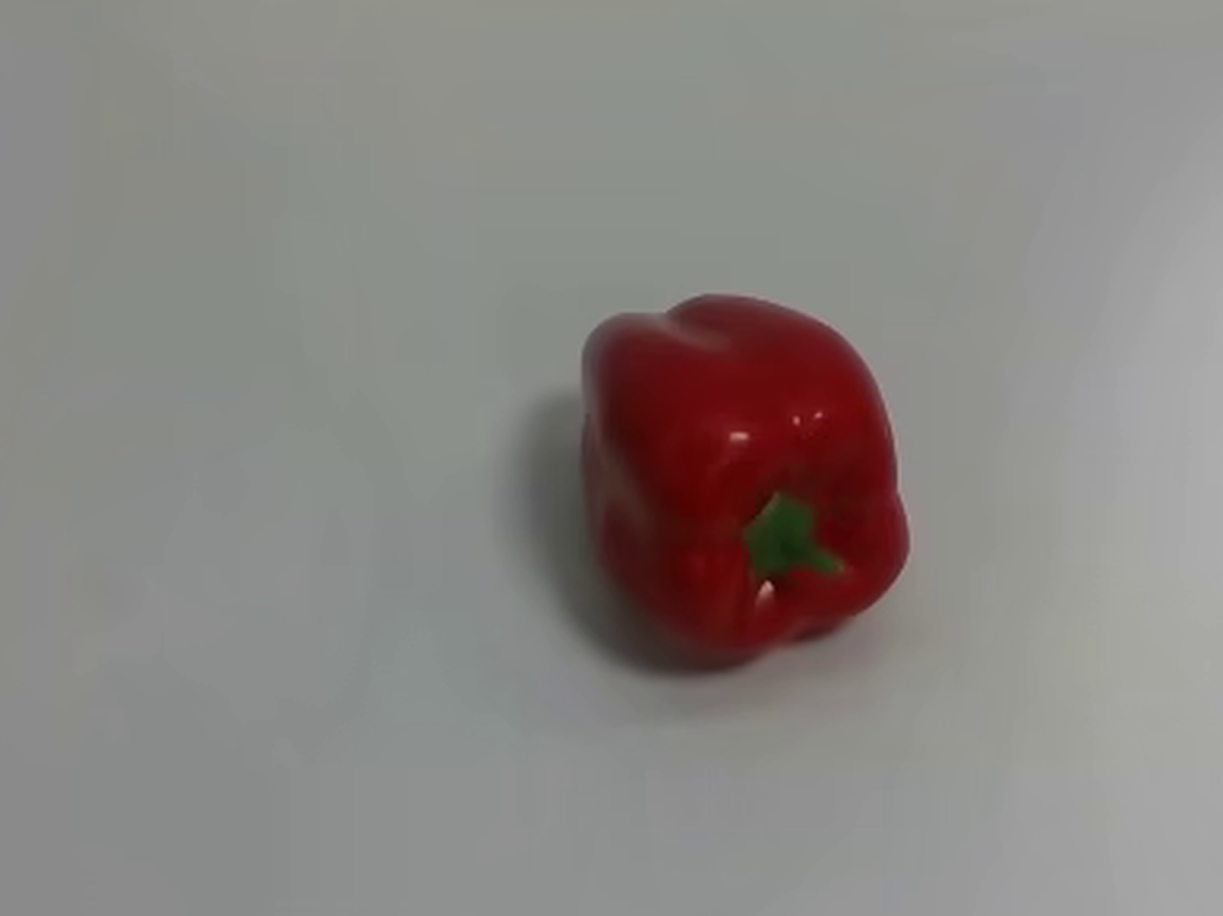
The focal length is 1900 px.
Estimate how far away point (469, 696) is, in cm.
45.3
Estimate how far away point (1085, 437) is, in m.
0.504
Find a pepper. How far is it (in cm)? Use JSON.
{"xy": [744, 475], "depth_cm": 42.0}
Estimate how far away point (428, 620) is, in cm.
46.7
